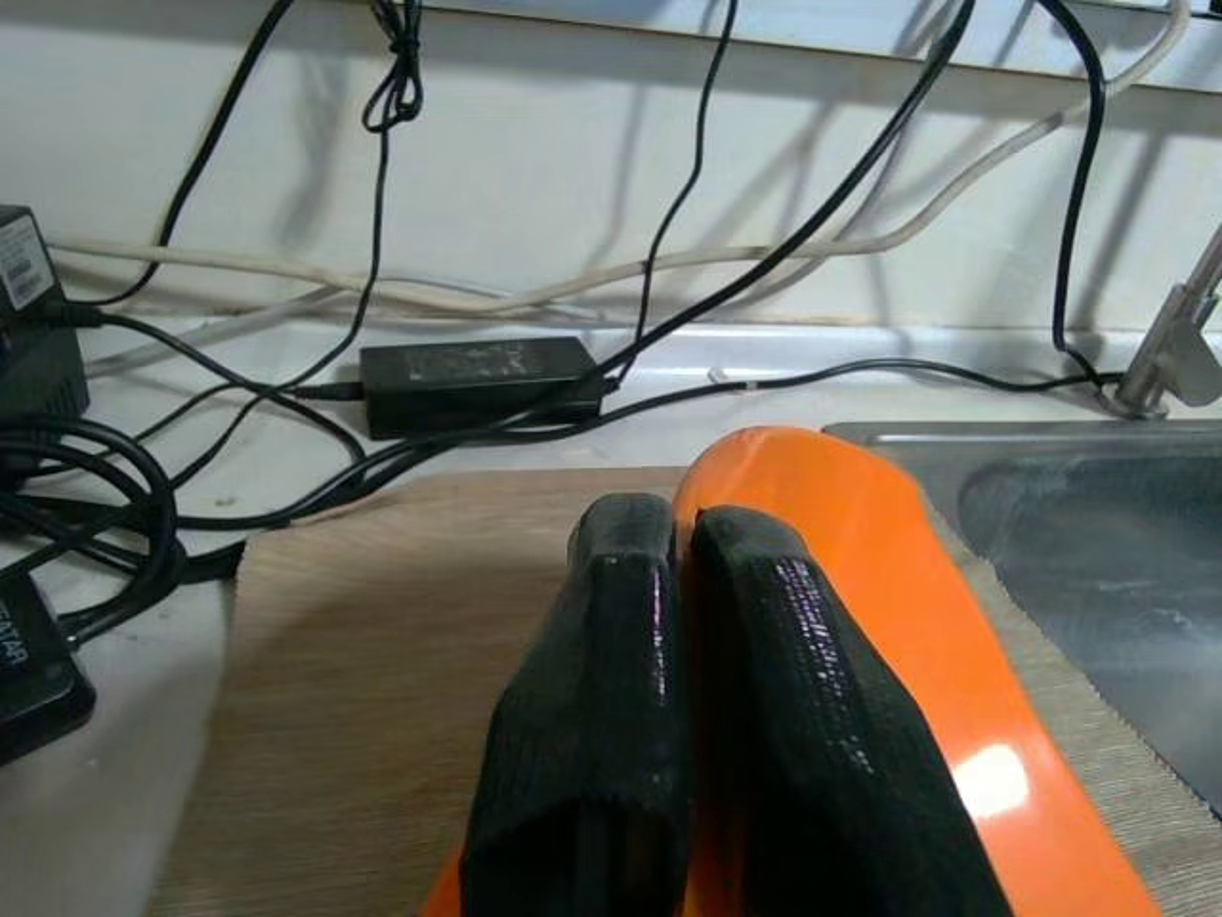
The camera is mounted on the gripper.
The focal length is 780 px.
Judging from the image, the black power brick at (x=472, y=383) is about 0.13 metres long.
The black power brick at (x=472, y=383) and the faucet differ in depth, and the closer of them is the black power brick.
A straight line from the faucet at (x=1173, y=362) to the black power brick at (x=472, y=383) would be 0.45 metres long.
